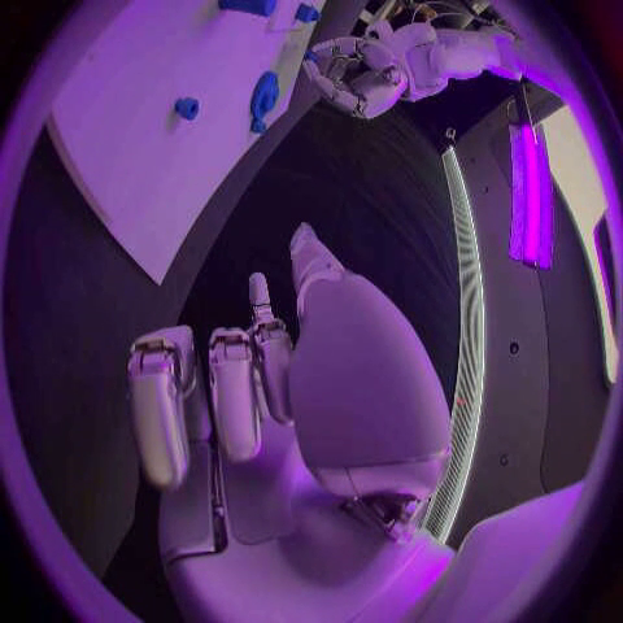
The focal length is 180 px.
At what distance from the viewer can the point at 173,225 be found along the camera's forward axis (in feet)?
0.503

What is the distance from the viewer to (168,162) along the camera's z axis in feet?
0.324

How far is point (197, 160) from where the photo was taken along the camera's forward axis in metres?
0.139

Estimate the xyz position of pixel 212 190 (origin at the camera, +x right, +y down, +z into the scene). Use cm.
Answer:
(-13.4, -13.8, 20.4)

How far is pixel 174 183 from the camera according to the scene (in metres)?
0.123

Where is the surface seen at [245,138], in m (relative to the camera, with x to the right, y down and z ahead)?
(-0.095, -0.216, 0.211)

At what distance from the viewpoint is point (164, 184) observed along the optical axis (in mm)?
108

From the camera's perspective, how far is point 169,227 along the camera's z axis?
0.147 m

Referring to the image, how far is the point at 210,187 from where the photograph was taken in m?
0.197

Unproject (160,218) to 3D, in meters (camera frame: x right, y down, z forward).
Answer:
(-0.142, -0.072, 0.125)

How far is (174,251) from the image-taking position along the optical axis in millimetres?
178

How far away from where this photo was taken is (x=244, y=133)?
0.199m

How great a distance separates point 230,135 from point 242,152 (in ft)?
0.199
